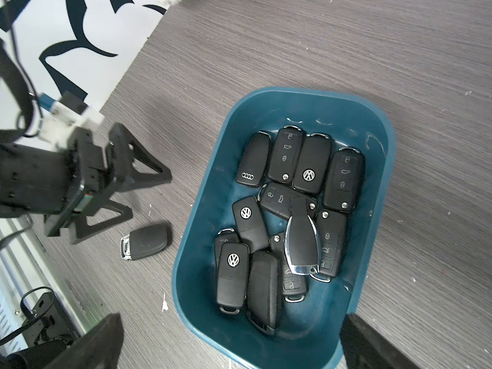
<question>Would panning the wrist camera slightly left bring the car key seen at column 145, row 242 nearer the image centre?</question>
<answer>yes</answer>
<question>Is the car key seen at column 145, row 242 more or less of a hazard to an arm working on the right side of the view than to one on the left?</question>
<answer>less</answer>
